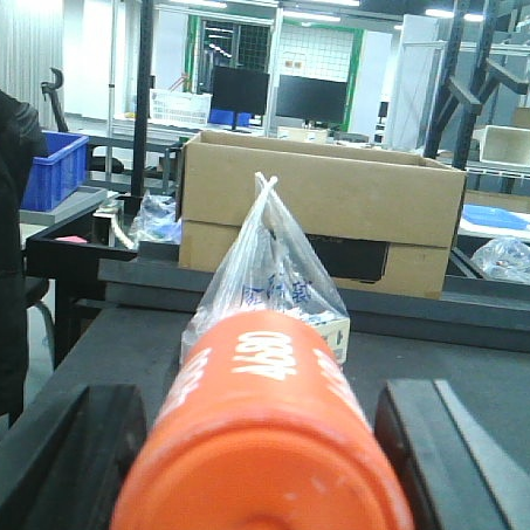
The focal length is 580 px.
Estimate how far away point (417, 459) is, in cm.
8.3
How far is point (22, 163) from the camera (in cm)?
113.4
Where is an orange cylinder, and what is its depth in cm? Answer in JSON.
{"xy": [260, 467], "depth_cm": 8.5}
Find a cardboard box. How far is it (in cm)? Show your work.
Pixel: (353, 198)
Edges: (181, 196), (455, 230)
Size in pixels = √((455 - 181)² + (230 - 196)²) = 276 px
Physical size ≈ 45.7 cm
Depth = focal length · physical size / size in pixels = 580 · 45.7 / 276 = 96.0 cm
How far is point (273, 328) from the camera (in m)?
0.146
